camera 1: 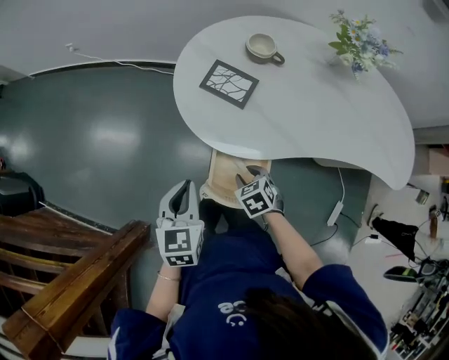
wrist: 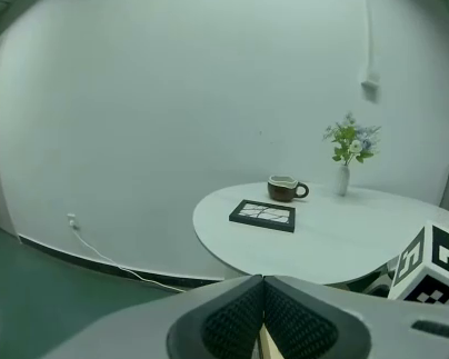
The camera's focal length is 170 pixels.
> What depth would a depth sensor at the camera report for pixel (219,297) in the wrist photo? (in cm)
7.3
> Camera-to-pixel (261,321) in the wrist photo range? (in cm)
8.7
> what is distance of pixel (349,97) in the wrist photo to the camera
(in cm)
64.3
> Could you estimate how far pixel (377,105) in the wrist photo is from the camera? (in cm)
62.5
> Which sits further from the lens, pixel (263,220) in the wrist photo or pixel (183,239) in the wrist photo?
pixel (183,239) in the wrist photo
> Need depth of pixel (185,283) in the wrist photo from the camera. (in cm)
99.9
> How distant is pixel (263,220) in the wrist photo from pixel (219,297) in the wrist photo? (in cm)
31.0
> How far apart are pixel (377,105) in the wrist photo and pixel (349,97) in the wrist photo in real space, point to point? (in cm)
18.6
